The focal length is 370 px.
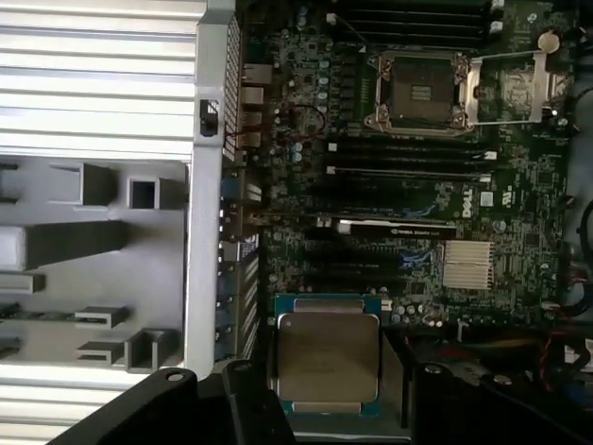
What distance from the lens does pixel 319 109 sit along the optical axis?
0.34 metres

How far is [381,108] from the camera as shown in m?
0.35

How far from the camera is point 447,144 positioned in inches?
13.70

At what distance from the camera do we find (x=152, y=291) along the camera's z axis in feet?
1.23

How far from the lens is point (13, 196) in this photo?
0.37 m

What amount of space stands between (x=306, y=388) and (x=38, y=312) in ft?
1.13

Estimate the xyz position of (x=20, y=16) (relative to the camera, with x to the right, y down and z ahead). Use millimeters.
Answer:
(-277, -207, 376)

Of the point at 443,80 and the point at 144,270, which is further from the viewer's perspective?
the point at 144,270

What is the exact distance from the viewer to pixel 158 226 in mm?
373

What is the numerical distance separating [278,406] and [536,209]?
1.168 ft

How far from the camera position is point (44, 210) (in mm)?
374

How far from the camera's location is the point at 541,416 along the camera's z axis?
87mm

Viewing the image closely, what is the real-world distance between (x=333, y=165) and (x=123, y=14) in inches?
10.29

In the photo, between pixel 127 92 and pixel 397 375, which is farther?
pixel 127 92

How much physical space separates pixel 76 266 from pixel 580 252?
501 millimetres

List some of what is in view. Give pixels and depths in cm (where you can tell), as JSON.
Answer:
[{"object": "motherboard", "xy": [393, 213]}, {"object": "cpu", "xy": [327, 359], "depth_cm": 15.6}]

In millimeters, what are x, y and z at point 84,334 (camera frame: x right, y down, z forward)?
(-215, 114, 376)

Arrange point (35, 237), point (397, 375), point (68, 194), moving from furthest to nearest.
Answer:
point (68, 194) > point (35, 237) > point (397, 375)
